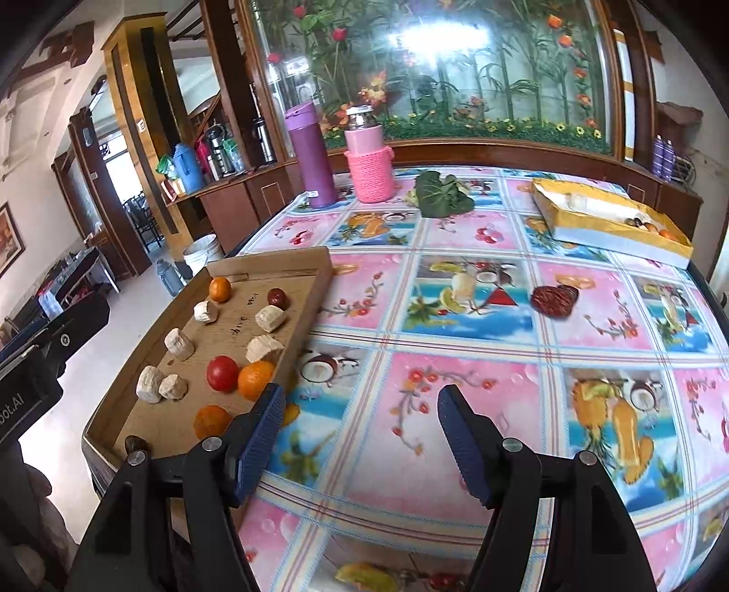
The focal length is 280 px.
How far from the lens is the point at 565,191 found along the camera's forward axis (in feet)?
1.260

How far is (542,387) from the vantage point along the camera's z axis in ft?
0.578

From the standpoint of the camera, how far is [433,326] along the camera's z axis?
9.75 inches

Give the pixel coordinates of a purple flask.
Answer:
(312, 155)

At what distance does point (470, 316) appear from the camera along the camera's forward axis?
0.809 feet

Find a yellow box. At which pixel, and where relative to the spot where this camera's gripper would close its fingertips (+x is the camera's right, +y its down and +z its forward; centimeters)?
[592, 223], offset (30.6, -15.6, 13.1)

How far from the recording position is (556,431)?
14.8cm

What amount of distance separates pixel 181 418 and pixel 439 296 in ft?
0.926

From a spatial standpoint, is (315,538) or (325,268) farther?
(325,268)

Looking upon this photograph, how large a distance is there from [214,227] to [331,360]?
1780 millimetres

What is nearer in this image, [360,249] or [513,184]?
[360,249]

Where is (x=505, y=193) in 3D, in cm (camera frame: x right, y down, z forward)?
(27.9, -23.1, 44.8)

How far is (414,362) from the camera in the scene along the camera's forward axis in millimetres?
223

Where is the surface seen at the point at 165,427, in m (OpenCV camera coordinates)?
(-0.187, 0.109, 0.205)

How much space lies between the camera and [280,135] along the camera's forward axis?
4.188 ft

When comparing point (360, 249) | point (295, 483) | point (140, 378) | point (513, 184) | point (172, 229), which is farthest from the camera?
point (172, 229)

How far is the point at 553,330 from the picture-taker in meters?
0.212

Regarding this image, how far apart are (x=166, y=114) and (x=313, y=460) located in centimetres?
244.9

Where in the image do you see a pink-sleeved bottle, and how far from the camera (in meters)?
(368,160), 0.439 meters

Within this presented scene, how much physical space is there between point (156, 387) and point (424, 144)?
52.08 inches
